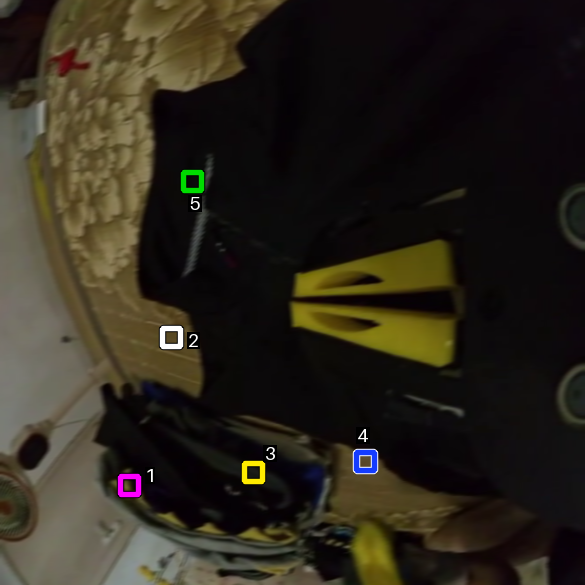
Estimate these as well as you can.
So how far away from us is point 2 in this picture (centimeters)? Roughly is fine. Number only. 32
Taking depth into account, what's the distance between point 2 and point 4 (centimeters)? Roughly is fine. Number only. 36
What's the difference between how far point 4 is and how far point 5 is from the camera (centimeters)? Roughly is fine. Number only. 15
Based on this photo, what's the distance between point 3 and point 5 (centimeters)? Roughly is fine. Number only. 34
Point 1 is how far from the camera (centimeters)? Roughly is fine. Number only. 24
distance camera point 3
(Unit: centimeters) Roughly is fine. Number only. 27
